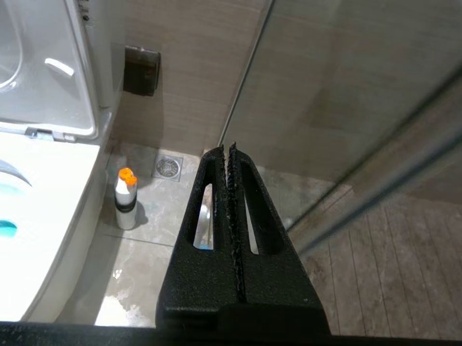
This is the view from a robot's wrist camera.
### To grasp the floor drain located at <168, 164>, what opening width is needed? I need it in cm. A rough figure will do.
9

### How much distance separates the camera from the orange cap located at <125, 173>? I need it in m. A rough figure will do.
0.78

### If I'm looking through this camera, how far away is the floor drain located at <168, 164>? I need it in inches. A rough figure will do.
45

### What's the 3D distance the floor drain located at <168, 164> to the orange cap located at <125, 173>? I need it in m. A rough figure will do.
0.37

